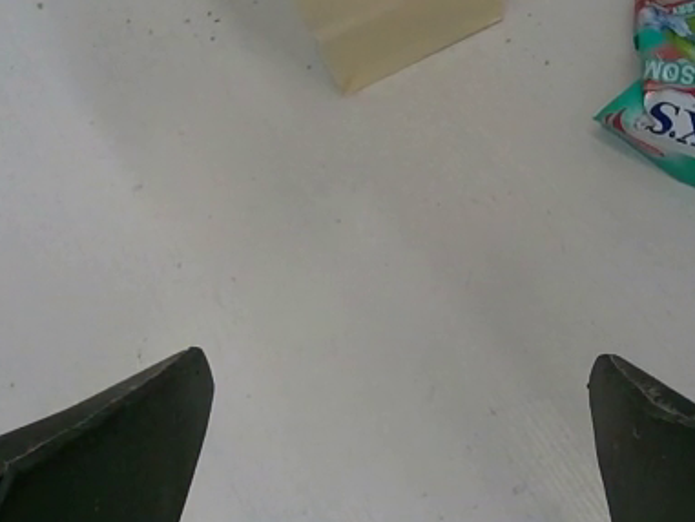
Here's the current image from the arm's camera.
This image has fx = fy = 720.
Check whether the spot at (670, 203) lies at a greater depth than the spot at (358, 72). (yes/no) no
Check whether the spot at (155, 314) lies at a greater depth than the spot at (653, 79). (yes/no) yes
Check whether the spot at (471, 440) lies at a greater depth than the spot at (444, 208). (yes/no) no
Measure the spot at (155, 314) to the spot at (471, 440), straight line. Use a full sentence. Taking depth into account, the spot at (155, 314) and the spot at (471, 440) are 19.9 centimeters apart.
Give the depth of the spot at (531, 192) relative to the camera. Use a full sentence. In this image, the depth of the spot at (531, 192) is roughly 39.2 centimeters.
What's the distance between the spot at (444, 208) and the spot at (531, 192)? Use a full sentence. The actual distance between the spot at (444, 208) and the spot at (531, 192) is close to 5.0 centimeters.
